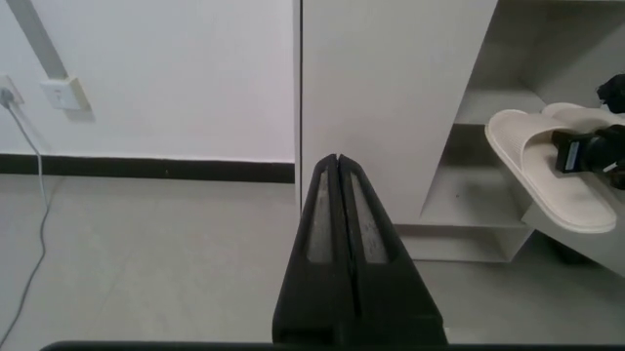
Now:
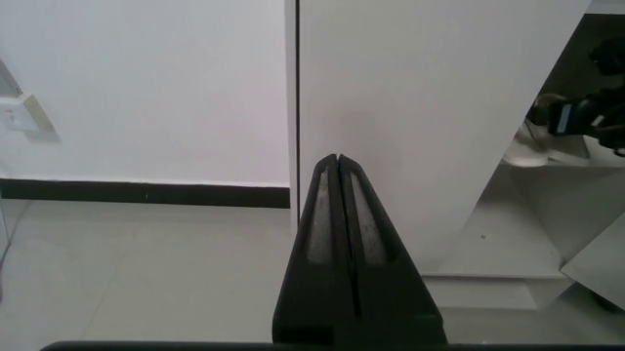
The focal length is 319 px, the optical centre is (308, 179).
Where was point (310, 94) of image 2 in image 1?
[313, 57]
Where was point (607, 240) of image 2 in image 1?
hidden
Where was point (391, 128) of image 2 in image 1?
[372, 85]
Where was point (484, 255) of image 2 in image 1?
[457, 209]
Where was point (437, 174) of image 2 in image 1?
[409, 124]
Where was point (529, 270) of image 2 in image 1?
[494, 220]
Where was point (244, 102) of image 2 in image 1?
[255, 85]
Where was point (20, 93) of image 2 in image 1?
[66, 76]
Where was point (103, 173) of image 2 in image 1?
[129, 149]
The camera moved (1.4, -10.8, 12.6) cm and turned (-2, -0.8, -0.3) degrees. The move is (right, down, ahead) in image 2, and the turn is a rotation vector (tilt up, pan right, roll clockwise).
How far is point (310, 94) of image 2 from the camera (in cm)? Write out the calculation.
Same point in image 1: (313, 57)
Lens distortion: small
Corrected for the turn = (313, 57) rotated by (2, 0.8, 0.3) degrees = (318, 44)
Shift in y = 44 − 94 = -50 px
Pixels from centre = 44 − 179 = -135 px
Depth = (focal length × move down − pixels from centre × move ahead) / shift = (319 × (-10.8) − (-135) × 12.6) / (-50) = (-3445.2 − (-1701)) / (-50) = -1744.2 / (-50) = 34.9 cm
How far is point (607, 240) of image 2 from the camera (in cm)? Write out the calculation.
Same point in image 1: hidden, so can't triangulate
Depth by eye ≈ 53.3 cm
